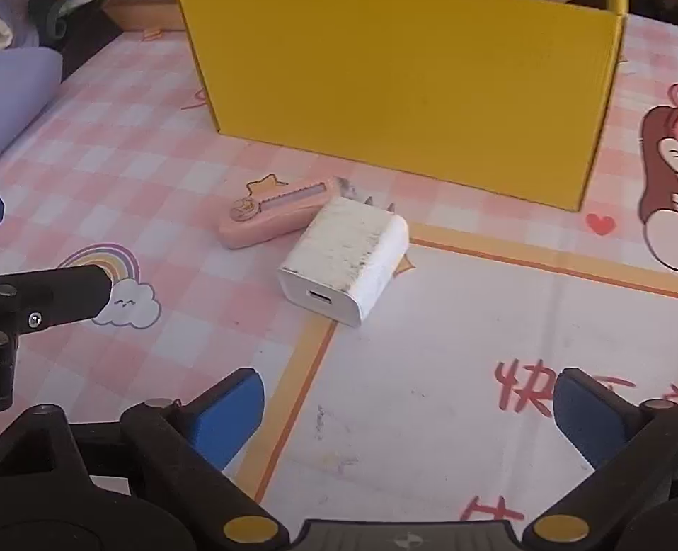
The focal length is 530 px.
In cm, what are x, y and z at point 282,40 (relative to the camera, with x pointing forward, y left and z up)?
(26.0, 3.3, 12.3)

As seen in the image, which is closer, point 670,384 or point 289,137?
point 670,384

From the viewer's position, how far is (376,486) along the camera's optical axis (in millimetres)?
195

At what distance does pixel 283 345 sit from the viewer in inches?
9.45

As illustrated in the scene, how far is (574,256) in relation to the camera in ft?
0.813

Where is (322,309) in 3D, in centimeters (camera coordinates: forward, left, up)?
(24.3, 0.8, -1.6)

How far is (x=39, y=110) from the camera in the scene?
15.83 inches

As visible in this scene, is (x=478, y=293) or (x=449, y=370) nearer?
(x=449, y=370)

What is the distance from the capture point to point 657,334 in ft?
0.698

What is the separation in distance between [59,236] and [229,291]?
13.9 centimetres

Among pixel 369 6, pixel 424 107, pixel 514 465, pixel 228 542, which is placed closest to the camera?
pixel 228 542

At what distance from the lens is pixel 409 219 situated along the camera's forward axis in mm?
277

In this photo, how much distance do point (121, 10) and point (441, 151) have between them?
15.48 inches

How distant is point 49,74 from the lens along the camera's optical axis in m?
0.389

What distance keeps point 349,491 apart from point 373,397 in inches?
1.66

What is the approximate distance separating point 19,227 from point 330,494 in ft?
0.918

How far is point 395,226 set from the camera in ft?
0.792

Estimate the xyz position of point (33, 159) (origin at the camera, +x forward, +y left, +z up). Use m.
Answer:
(0.370, 0.251, 0.089)

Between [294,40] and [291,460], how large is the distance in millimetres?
203

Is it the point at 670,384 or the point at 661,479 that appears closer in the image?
the point at 661,479

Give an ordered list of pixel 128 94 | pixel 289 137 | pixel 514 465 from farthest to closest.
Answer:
pixel 128 94 > pixel 289 137 > pixel 514 465

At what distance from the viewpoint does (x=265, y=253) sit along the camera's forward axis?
0.903ft

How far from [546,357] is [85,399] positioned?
21.8cm
